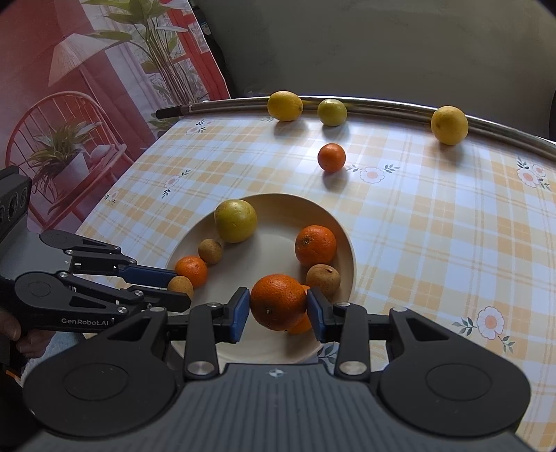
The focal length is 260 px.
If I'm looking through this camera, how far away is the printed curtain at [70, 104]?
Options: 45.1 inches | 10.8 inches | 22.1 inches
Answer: 22.1 inches
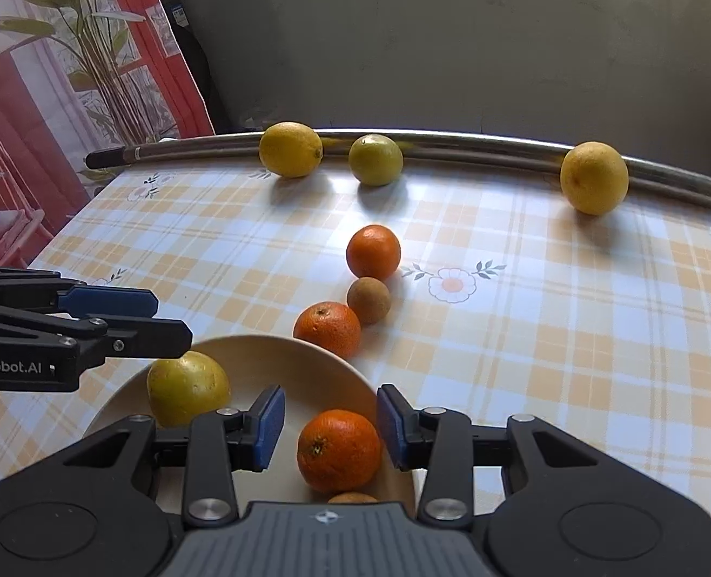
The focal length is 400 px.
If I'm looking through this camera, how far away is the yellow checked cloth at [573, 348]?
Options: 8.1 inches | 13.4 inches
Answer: 8.1 inches
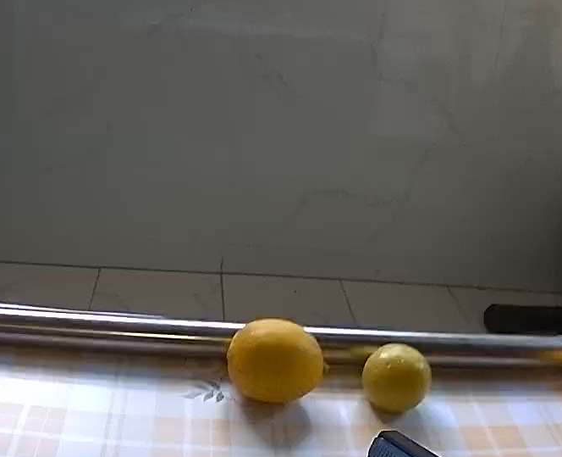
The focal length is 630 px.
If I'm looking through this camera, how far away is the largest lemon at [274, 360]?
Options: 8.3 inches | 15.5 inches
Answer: 15.5 inches
